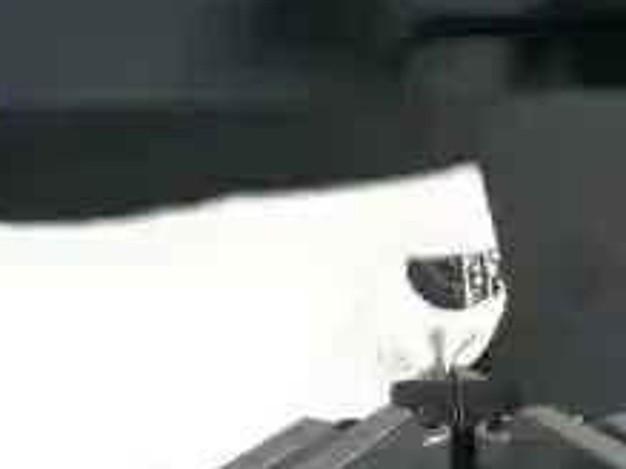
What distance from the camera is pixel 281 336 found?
0.263m

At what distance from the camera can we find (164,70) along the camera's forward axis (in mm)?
2052

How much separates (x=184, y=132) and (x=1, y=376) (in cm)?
11.5

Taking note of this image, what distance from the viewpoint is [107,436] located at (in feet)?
0.811

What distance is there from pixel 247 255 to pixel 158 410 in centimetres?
5.8

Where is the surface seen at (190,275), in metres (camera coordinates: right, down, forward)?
(-0.036, 0.012, 0.287)

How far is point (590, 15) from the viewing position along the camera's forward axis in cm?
193.4

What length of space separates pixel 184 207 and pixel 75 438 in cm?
9.1

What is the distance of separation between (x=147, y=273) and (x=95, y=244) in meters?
0.024

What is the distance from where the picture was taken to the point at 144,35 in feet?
7.126

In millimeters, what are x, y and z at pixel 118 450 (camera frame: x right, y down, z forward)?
(-48, 53, 243)

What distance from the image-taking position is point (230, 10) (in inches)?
87.07

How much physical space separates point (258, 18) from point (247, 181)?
6.235 feet

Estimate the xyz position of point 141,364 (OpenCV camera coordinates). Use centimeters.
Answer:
(-4.6, 3.5, 26.3)

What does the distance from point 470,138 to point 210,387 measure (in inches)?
4.98

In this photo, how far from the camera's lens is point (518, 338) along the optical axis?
0.817 ft

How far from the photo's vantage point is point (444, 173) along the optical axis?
0.306m

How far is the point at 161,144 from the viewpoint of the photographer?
1.122ft
